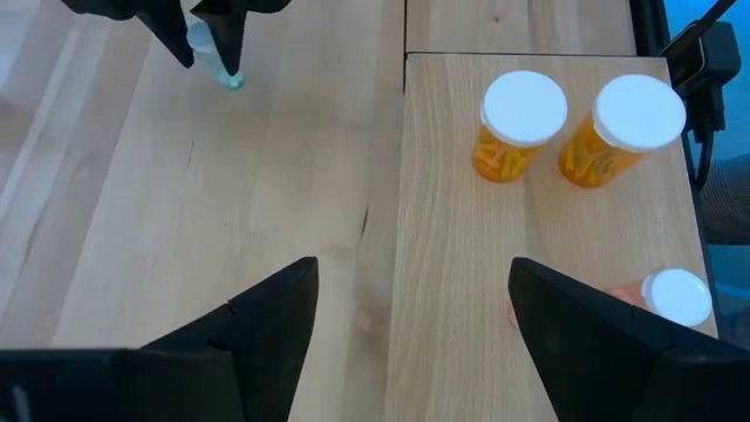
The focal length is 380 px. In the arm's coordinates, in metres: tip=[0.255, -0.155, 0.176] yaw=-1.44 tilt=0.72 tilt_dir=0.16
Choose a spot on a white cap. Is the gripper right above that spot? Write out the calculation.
White cap: pixel (524, 104)
Where the gripper would land: (400, 326)
Gap right in the picture ≈ 0.069 m
Gap up in the picture ≈ 0.109 m
Picture right, in the arm's axes = (cos(yaw), sin(yaw)) = (cos(-1.44), sin(-1.44)) = (0.130, -0.991)
Picture up, in the arm's axes = (-sin(yaw), cos(yaw)) = (0.991, 0.130)
Move = gap right * picture right + gap up * picture up = 0.069 * (0.130, -0.991) + 0.109 * (0.991, 0.130) = (0.117, -0.054) m
New position = tip + move = (0.255, -0.155) + (0.117, -0.054) = (0.372, -0.209) m
Length of the move = sqrt(0.117^2 + (-0.054)^2) = 0.129 m
Lined up (within 0.02 m)? 0.129 >= 0.02, so no
